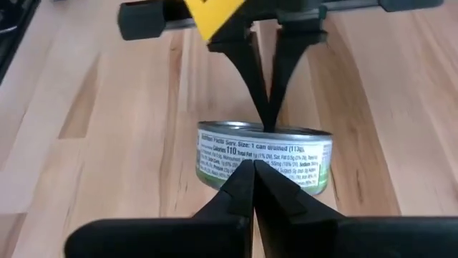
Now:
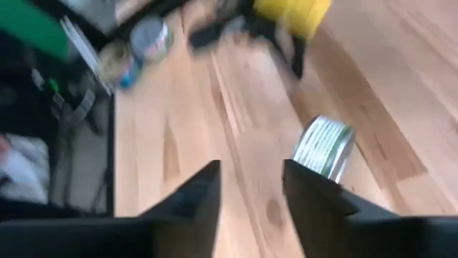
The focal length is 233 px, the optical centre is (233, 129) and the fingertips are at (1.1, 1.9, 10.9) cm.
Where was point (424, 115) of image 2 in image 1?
[423, 166]
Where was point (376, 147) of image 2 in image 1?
[354, 185]
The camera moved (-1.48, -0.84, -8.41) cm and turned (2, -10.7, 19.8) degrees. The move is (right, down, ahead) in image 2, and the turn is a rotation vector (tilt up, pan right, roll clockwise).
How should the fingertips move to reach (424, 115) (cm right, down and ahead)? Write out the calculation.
Same point in image 1: (423, 166)
Lens distortion: small
Without the rotation = (423, 166) rotated by (-2, 10.7, -19.8) degrees = (513, 94)
Shift in x = 513 − 424 = 89 px
Pixels from centre = 513 − 233 = 280 px
Depth = (focal length × move right − pixels from centre × move ahead) / shift = (233 × (-1.48) − 280 × (-8.41)) / 89 = (-344.84 − (-2354.8)) / 89 = 2009.96 / 89 = 22.6 cm
Right of the camera ≈ 18.8 cm
Down from the camera ≈ -1.3 cm
From the fingertips = (right, down, depth) − fingertips = (18.8, -1.3, 22.6) − (1.1, 1.9, 10.9) = (17.7, -3.2, 11.7) cm
If I closed now, would that point be between the fingertips? no
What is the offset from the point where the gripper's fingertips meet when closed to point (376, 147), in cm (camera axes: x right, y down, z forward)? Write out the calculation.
Same point in image 1: (354, 185)
Lens distortion: small
Without the rotation = (354, 185) rotated by (-2, 10.7, -19.8) degrees = (432, 143)
Shift in x = 432 − 376 = 56 px
Pixels from centre = 432 − 233 = 199 px
Depth = (focal length × move right − pixels from centre × move ahead) / shift = (233 × (-1.48) − 199 × (-8.41)) / 56 = (-344.84 − (-1673.59)) / 56 = 1328.75 / 56 = 23.7 cm
Right of the camera = (x − centre x) × depth / focal length = (376 − 233) × 23.7 / 233 = 14.5 cm
Down from the camera = (y − centre y) × depth / focal length = (147 − 129) × 23.7 / 233 = 1.8 cm
From the fingertips = (right, down, depth) − fingertips = (14.5, 1.8, 23.7) − (1.1, 1.9, 10.9) = (13.4, -0.1, 12.8) cm
If I closed now, would that point be between the fingertips? no
